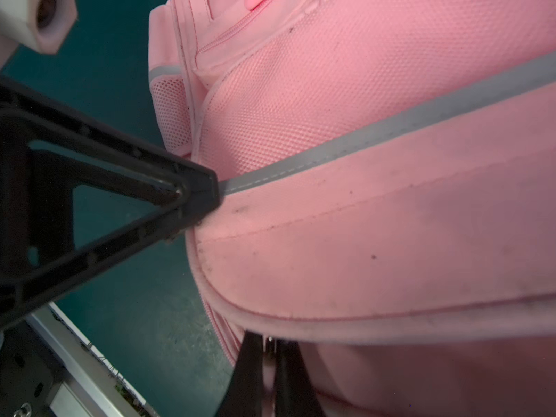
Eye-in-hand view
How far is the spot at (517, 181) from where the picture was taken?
2.6 in.
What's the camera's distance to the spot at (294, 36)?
4.3 in from the camera.
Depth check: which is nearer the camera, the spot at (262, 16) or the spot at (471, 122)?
That's the spot at (471, 122).
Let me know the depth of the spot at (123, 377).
I'd estimate 7.5 in.
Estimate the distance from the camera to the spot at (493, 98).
Depth: 2.9 in.
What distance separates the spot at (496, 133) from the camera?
I'd estimate 2.8 in.
